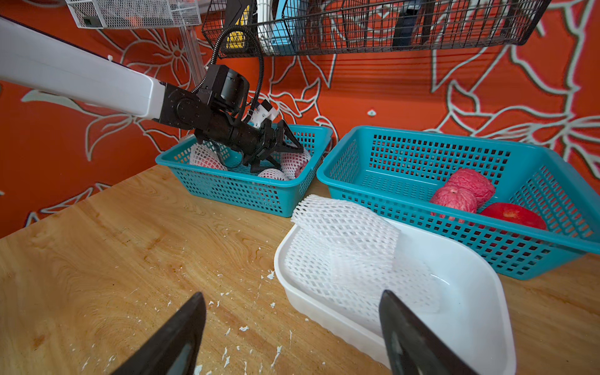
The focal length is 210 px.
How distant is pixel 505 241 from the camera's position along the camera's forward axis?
0.26 meters

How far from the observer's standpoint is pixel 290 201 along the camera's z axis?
0.40 metres

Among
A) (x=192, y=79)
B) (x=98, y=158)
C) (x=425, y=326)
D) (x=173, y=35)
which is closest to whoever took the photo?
(x=425, y=326)

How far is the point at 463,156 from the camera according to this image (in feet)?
1.46

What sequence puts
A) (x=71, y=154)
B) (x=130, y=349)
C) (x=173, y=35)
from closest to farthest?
1. (x=130, y=349)
2. (x=71, y=154)
3. (x=173, y=35)

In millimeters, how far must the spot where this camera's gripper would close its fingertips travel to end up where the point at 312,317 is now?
201

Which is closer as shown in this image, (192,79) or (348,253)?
(348,253)

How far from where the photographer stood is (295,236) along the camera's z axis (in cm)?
31.2

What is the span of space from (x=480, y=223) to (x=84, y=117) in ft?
2.83

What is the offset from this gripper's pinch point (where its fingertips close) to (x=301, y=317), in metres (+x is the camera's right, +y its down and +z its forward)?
(0.010, 0.115, 0.183)

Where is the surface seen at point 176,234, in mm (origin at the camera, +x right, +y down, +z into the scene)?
(-235, 97, 420)

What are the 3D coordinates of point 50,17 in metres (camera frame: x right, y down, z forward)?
(-0.552, -0.349, 0.474)

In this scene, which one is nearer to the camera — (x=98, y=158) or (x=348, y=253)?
(x=348, y=253)

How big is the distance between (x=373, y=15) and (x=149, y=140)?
724 millimetres

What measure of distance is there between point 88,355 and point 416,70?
68.6cm

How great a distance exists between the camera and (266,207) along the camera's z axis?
42.9cm

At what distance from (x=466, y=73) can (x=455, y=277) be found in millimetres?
352

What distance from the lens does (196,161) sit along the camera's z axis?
1.601ft

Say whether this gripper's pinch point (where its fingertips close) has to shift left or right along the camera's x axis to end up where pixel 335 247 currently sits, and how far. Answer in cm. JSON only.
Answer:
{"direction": "right", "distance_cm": 5.3}

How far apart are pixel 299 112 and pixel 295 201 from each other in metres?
0.33

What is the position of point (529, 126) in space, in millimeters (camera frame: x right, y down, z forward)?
(433, -97, 384)

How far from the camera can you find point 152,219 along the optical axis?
0.46 meters

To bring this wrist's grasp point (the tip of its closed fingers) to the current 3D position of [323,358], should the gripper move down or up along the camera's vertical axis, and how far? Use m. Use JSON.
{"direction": "down", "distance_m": 0.138}

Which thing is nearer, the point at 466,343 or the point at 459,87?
the point at 466,343

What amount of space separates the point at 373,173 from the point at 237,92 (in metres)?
0.37

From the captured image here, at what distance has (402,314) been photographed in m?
0.08

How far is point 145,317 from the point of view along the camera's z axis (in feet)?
0.96
